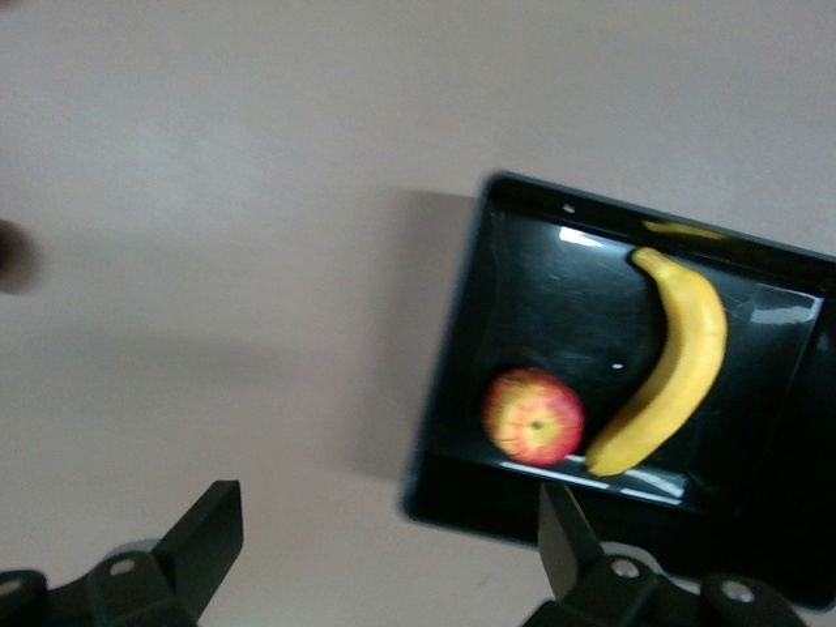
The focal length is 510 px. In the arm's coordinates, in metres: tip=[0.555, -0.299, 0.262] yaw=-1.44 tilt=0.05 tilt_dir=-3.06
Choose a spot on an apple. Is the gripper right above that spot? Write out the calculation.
Apple: pixel (532, 412)
Where the gripper would land: (411, 347)
Offset right in the picture ≈ 0.089 m
Offset up in the picture ≈ -0.036 m
Picture right, in the arm's axes = (cos(yaw), sin(yaw)) = (cos(-1.44), sin(-1.44)) = (0.130, -0.991)
Picture up, in the arm's axes = (-sin(yaw), cos(yaw)) = (0.991, 0.130)
Move = offset right × picture right + offset up × picture up = 0.089 × (0.130, -0.991) + (-0.036) × (0.991, 0.130) = (-0.024, -0.093) m
Goal = tip + move = (0.555, -0.299) + (-0.024, -0.093) = (0.531, -0.392) m
Distance to move = √((-0.024)² + (-0.093)²) = 0.096 m
Lined up (within 0.02 m)? 0.096 ≥ 0.02, so no
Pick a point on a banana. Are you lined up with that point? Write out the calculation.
Banana: pixel (683, 375)
Where the gripper would land: (411, 347)
Offset right in the picture ≈ 0.212 m
Offset up in the picture ≈ -0.019 m
Picture right, in the arm's axes = (cos(yaw), sin(yaw)) = (cos(-1.44), sin(-1.44)) = (0.130, -0.991)
Picture up, in the arm's axes = (-sin(yaw), cos(yaw)) = (0.991, 0.130)
Move = offset right × picture right + offset up × picture up = 0.212 × (0.130, -0.991) + (-0.019) × (0.991, 0.130) = (0.009, -0.213) m
Goal = tip + move = (0.555, -0.299) + (0.009, -0.213) = (0.564, -0.512) m
Distance to move = √(0.009² + (-0.213)²) = 0.213 m
Lined up (within 0.02 m)? 0.213 ≥ 0.02, so no
